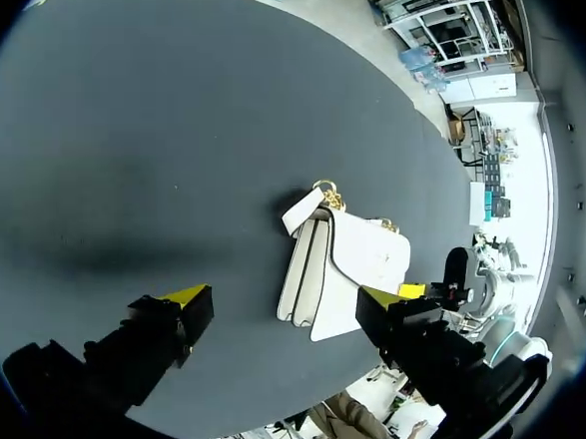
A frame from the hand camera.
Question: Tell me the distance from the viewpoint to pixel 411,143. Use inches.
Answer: 16.5 inches or so.

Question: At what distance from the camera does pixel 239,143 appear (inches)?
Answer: Around 7.8 inches.

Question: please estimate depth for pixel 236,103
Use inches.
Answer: About 7.5 inches.

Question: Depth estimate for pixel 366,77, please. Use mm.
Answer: About 316 millimeters.

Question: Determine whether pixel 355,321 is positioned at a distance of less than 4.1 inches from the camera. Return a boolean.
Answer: False

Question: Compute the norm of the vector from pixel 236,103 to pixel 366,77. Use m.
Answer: Looks like 0.279 meters.

